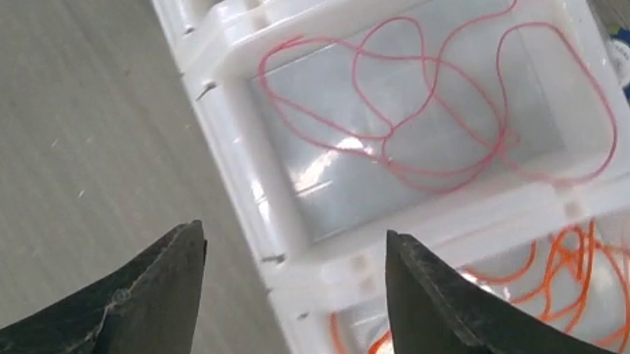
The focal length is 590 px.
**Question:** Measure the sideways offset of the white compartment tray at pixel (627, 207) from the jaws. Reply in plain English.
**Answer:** 13.1 cm right, roughly.

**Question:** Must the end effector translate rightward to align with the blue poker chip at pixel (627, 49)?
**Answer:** Yes.

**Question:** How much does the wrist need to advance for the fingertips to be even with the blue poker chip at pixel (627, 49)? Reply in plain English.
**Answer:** Close to 15.8 cm.

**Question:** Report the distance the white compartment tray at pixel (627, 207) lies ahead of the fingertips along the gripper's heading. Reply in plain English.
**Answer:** 5.6 cm ahead.

